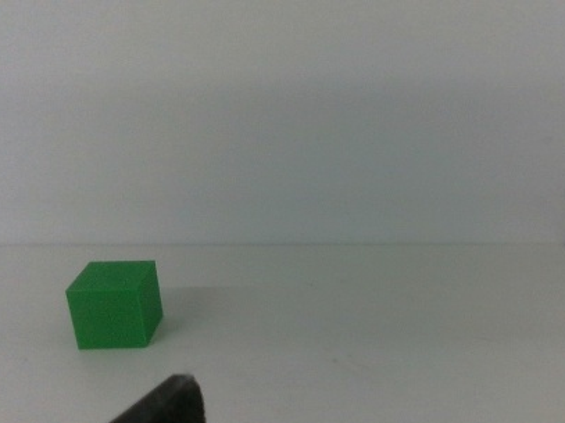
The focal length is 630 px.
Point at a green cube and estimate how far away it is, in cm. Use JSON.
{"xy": [113, 305], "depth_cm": 46.4}
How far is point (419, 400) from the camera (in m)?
0.42
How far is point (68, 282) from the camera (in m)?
0.58
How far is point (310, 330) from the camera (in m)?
0.50
